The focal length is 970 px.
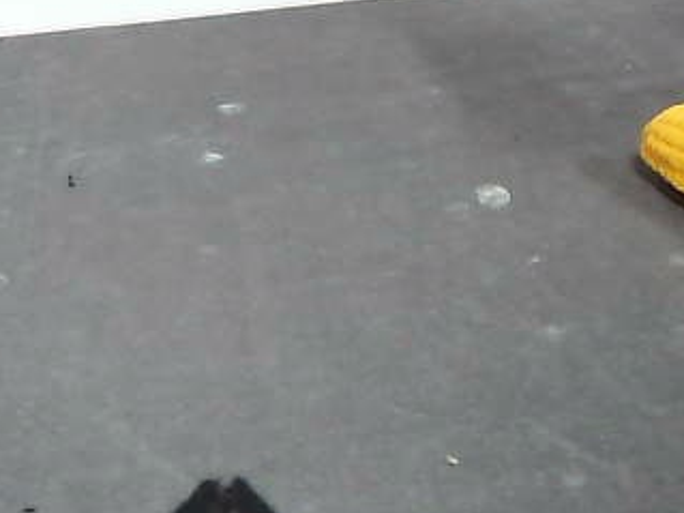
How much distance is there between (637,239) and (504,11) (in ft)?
1.055

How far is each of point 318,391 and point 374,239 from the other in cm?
11.2

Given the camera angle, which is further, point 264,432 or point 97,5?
point 97,5

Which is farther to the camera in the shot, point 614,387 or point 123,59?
point 123,59

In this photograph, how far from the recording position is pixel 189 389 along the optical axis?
339mm

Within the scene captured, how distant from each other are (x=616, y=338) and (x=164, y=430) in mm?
166

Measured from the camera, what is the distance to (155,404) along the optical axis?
1.089 feet

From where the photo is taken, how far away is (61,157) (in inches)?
20.46

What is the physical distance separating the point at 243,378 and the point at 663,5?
483mm

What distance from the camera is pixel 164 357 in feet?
1.170

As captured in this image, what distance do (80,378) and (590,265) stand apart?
208mm

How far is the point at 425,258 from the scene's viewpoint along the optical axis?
16.44 inches

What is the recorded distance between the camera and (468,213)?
452 mm

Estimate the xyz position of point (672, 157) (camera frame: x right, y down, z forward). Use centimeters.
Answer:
(14.3, -4.2, 45.2)

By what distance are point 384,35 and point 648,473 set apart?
43.5 cm

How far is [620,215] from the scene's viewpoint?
445 mm

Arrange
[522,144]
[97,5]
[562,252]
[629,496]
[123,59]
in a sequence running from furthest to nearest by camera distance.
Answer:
[97,5]
[123,59]
[522,144]
[562,252]
[629,496]

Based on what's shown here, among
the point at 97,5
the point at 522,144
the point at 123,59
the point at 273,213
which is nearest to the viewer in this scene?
the point at 273,213

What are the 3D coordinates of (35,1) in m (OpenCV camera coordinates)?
(-0.227, -0.190, 0.714)

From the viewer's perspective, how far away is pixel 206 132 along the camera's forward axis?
1.792ft

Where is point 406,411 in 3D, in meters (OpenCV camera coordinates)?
(0.021, 0.052, 0.329)

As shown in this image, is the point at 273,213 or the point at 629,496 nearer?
the point at 629,496

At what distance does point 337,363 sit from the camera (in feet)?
1.158
